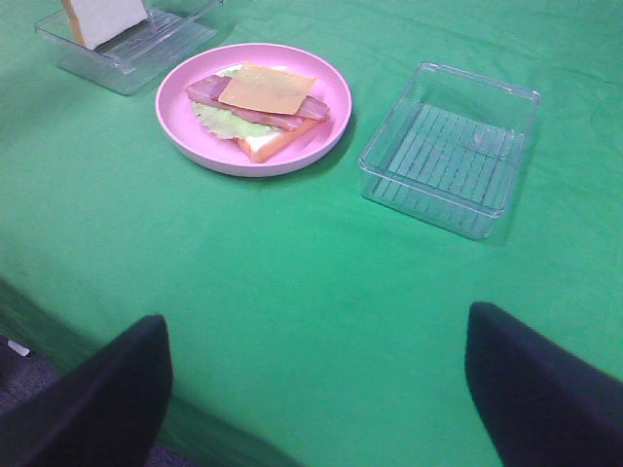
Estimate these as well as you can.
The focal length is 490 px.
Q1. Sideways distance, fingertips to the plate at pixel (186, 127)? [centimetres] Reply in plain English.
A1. In the left-right direction, the plate at pixel (186, 127) is displaced from the claw by 12.3 cm to the left.

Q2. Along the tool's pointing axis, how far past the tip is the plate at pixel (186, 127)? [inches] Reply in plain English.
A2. The approach depth from the fingertips to the plate at pixel (186, 127) is about 16.1 in.

